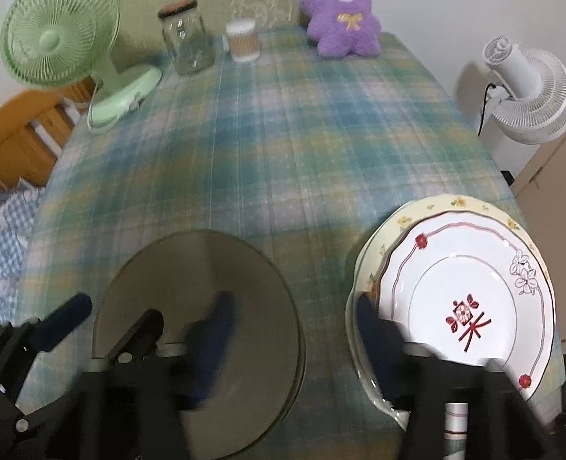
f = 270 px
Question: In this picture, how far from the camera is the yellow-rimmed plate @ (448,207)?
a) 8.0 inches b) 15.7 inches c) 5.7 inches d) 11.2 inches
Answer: a

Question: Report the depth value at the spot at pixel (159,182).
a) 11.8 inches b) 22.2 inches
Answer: a

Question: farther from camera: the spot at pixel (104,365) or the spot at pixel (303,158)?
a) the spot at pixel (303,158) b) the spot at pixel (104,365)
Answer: a

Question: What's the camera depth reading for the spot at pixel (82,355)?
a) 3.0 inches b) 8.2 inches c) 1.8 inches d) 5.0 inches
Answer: b

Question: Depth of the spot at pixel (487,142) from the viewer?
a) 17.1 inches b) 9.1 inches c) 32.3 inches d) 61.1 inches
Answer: c

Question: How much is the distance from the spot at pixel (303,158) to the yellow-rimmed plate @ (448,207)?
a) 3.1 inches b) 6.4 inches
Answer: b

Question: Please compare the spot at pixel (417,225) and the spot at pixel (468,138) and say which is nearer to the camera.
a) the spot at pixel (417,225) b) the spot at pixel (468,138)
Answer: a

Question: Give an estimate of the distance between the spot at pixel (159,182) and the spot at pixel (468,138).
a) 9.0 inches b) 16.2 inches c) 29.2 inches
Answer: b

